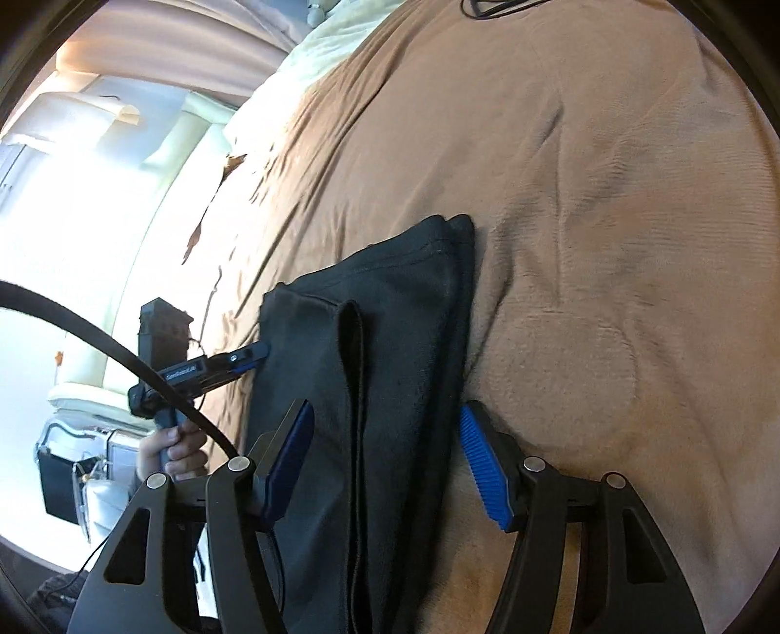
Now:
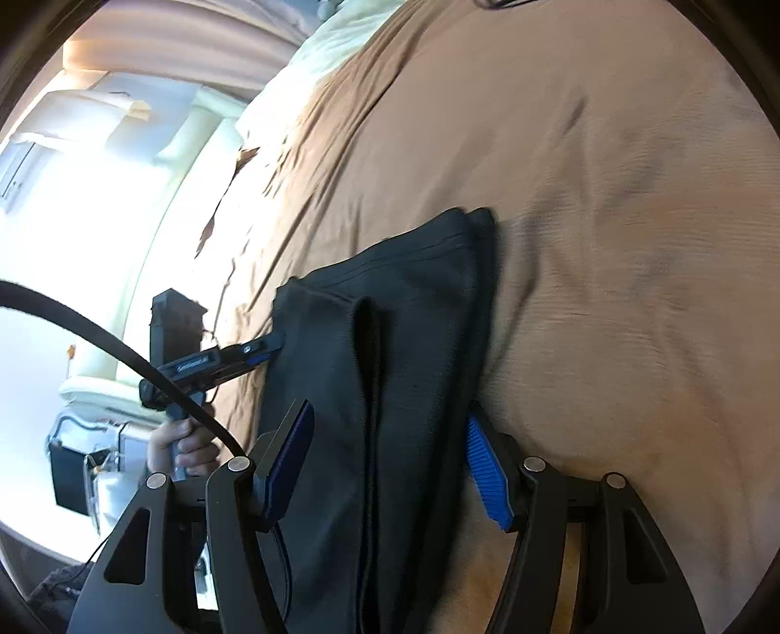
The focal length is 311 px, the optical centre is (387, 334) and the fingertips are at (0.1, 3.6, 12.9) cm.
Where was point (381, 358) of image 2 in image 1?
[365, 360]
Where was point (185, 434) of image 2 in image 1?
[173, 442]
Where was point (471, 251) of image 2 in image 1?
[450, 256]
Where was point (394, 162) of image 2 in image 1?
[379, 170]
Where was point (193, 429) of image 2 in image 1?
[181, 437]
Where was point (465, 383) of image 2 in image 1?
[447, 381]
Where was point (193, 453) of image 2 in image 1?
[182, 460]
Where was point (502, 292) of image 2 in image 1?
[479, 293]
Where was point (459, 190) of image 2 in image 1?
[439, 198]
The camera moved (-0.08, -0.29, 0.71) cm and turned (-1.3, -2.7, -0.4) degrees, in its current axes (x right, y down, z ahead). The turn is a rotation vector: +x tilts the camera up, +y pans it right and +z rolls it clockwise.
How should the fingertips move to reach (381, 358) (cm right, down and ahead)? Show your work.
Match in image 1: (365, 360)
Lens distortion: small
Corrected for the turn = (365, 360) rotated by (1.3, 2.7, 0.4) degrees = (380, 353)
Parallax in y = 353 - 358 = -5 px, too small to triangulate
Depth by eye ≈ 14.5 cm
Right of the camera = (x - centre x) * depth / focal length = (381 - 387) * 14.5 / 311 = -0.3 cm
Down from the camera = (y - centre y) * depth / focal length = (358 - 334) * 14.5 / 311 = 1.1 cm
From the fingertips = (right, down, depth) - fingertips = (-0.3, 1.1, 14.5) - (0.1, 3.6, 12.9) = (-0.4, -2.5, 1.6) cm
Would the fingertips close on that exact spot? no
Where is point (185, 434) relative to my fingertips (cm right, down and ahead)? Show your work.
Match in image 1: (173, 442)
Lens distortion: too large to triangulate
Depth by eye ≈ 23.2 cm
Right of the camera ≈ -18.9 cm
Down from the camera ≈ 9.4 cm
From the fingertips = (right, down, depth) - fingertips = (-18.9, 9.4, 23.2) - (0.1, 3.6, 12.9) = (-19.0, 5.8, 10.3) cm
Would the fingertips close on that exact spot? no
